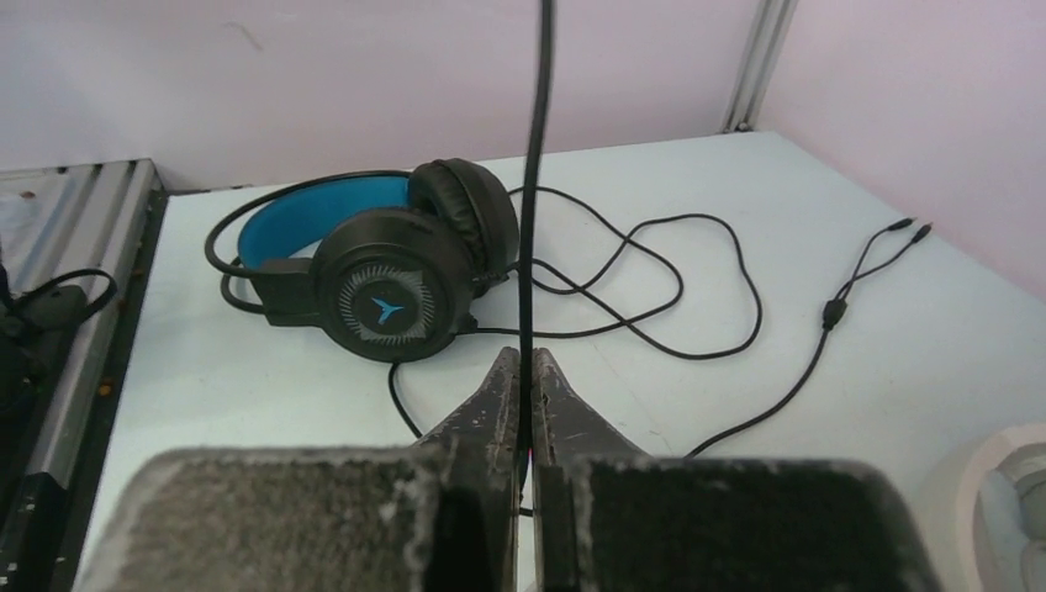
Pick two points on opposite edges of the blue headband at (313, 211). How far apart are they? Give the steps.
Physical size ≈ 13.8 cm
Edges: (237, 245), (394, 176)
Apparent size = √((394 - 237)² + (245 - 176)²) = 171 px
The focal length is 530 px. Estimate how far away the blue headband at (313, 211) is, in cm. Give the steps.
Distance from the camera = focal length · physical size / apparent size = 530 · 13.8 / 171 = 42.8 cm
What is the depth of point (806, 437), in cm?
33.3
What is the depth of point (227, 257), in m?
0.430
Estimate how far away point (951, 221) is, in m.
0.515
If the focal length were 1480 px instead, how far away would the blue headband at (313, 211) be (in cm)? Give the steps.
Distance from the camera = focal length · physical size / apparent size = 1480 · 13.8 / 171 = 119.4 cm
